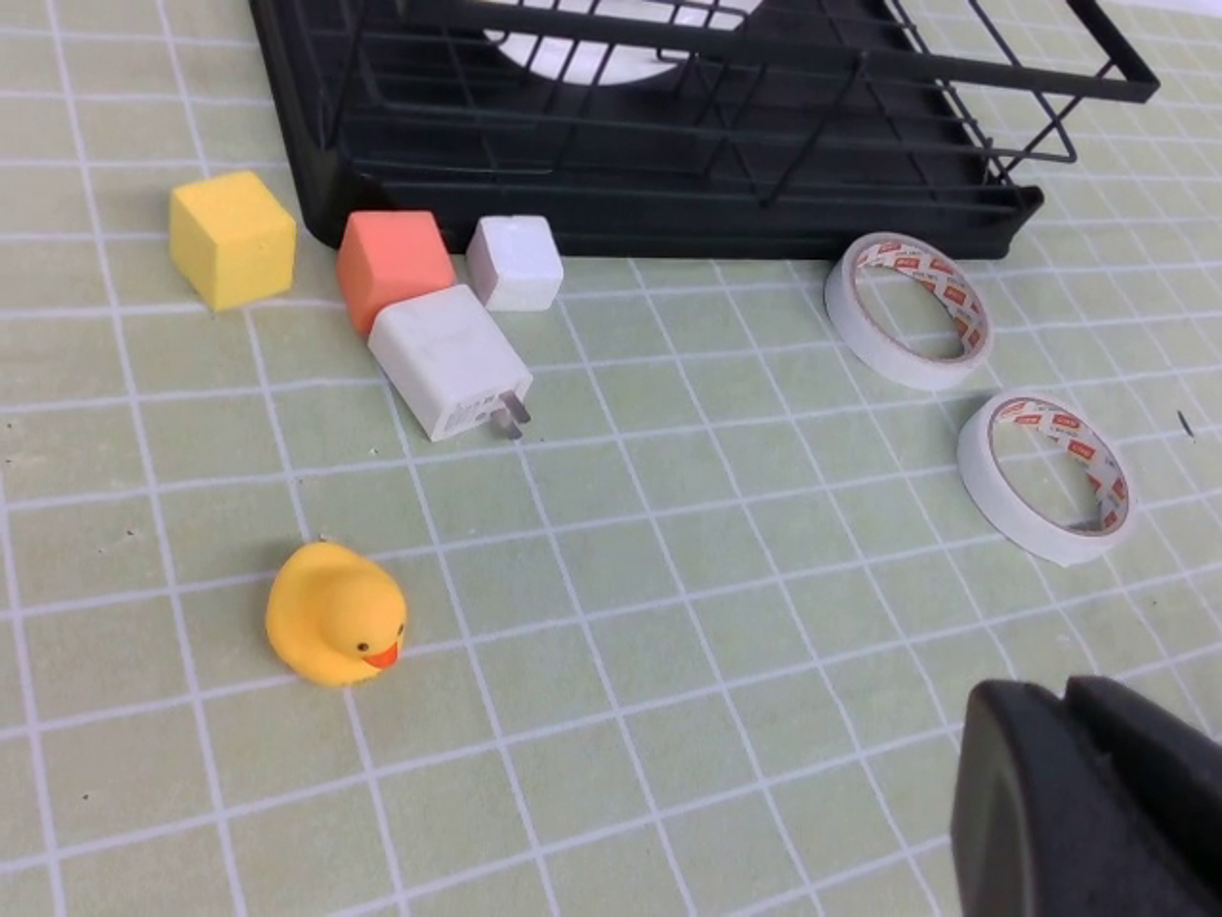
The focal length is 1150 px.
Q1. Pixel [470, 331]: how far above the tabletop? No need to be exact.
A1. It's 3 centimeters up.

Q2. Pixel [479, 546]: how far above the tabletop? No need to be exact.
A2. It's 0 centimeters up.

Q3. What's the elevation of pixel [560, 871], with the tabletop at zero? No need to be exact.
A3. It's 0 centimeters up.

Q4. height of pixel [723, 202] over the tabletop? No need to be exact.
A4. Its height is 3 centimeters.

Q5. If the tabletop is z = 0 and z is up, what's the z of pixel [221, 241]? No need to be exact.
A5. Its height is 4 centimeters.

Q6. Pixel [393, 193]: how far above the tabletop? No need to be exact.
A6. It's 3 centimeters up.

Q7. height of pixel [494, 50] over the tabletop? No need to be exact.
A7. Its height is 2 centimeters.

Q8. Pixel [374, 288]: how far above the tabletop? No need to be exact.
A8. Its height is 3 centimeters.

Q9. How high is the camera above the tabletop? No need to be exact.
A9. The camera is at 37 centimeters.

